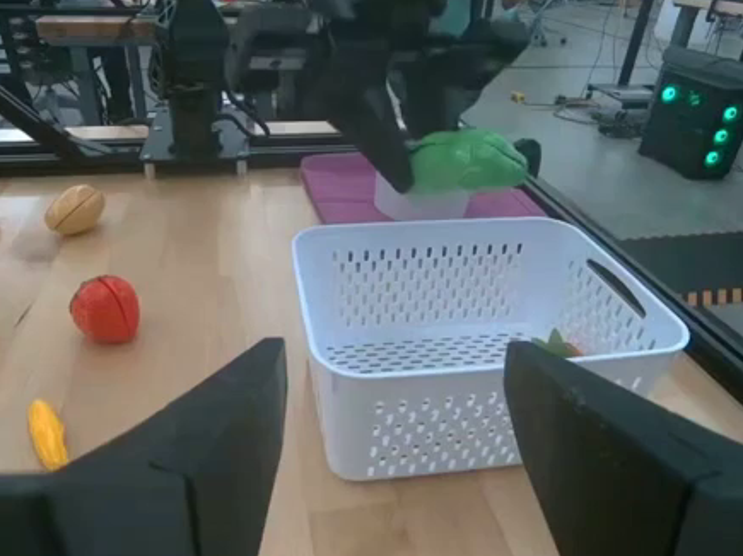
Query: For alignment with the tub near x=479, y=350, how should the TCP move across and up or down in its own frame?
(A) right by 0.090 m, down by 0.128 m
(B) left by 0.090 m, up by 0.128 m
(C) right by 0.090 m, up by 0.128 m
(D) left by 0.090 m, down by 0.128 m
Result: (A) right by 0.090 m, down by 0.128 m
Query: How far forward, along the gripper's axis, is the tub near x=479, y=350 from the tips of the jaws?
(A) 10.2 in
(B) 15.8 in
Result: (A) 10.2 in
